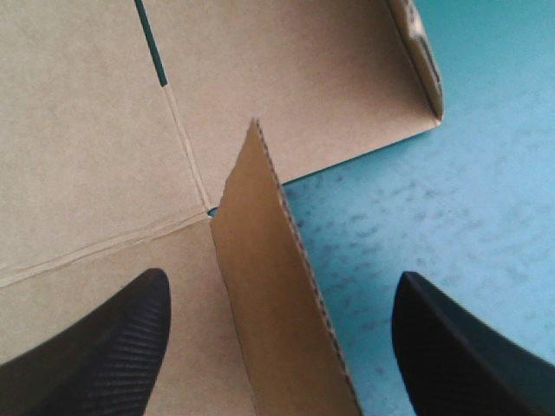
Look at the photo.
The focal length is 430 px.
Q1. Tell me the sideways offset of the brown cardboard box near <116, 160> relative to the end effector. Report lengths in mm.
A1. left: 74 mm

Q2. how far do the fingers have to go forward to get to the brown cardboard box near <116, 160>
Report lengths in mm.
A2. 84 mm

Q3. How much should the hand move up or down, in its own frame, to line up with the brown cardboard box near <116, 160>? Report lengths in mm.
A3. up: 16 mm

